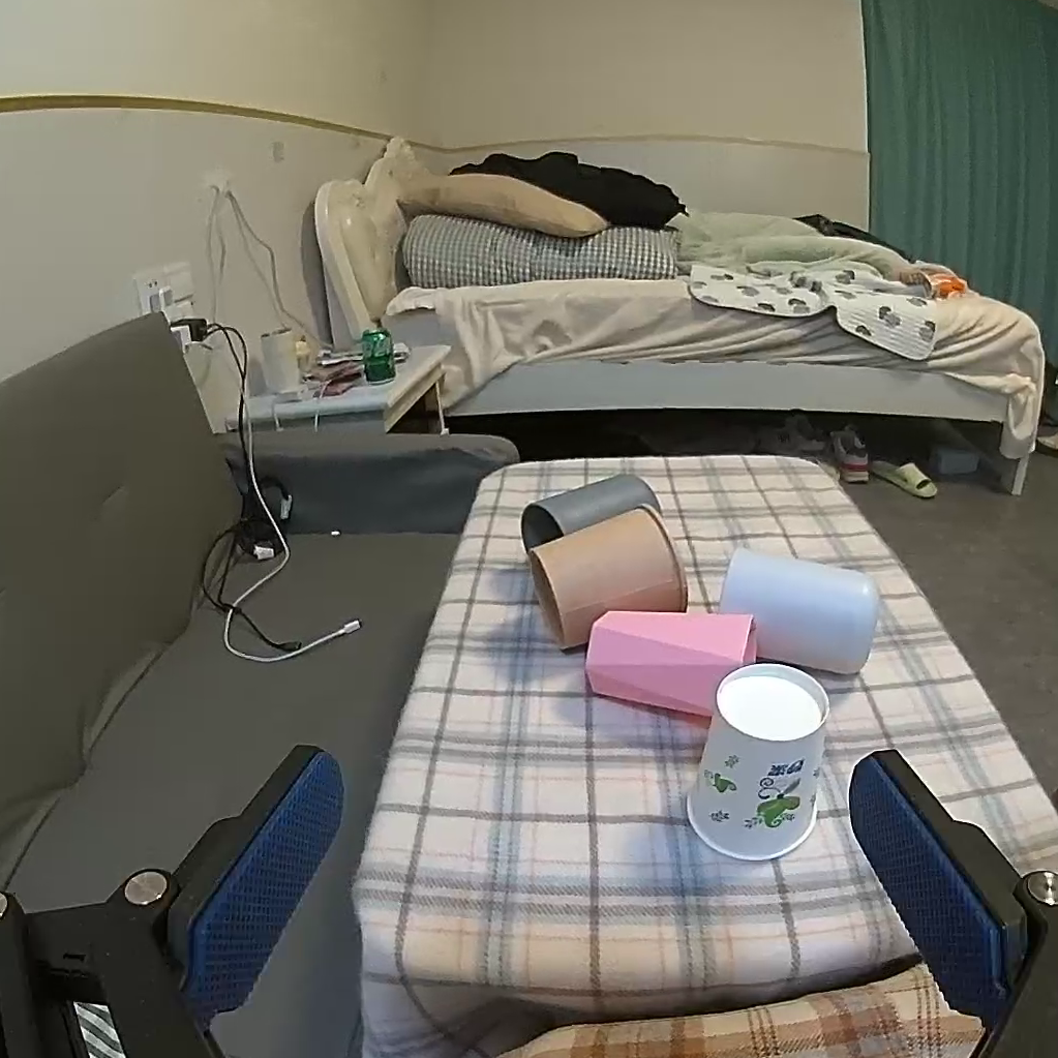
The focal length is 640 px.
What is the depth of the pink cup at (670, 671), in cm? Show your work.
True span: about 5.9 cm
Edges: (669, 711), (672, 612)
Span in pixels = sqrt((672 - 669)^2 + (711 - 612)^2) = 99 px
Distance = focal length * true span / span in pixels = 640 * 5.9 / 99 = 38.1 cm
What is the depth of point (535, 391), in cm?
170.0
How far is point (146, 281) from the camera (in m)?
0.855
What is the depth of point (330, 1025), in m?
0.383
